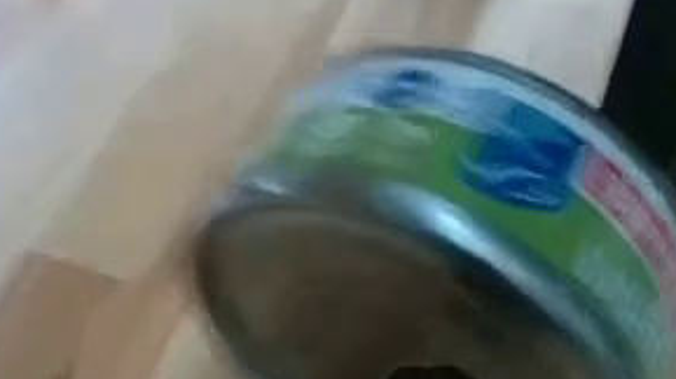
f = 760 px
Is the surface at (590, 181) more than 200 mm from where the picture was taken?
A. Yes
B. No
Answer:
B
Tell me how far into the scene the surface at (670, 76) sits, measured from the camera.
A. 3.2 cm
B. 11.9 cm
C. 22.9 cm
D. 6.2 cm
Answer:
B
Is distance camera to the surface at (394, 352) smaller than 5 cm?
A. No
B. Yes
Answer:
A
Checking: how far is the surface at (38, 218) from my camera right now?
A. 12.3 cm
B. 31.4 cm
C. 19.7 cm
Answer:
C
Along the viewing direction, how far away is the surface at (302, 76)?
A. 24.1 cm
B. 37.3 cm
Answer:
A
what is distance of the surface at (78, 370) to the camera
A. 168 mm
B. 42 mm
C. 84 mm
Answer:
A
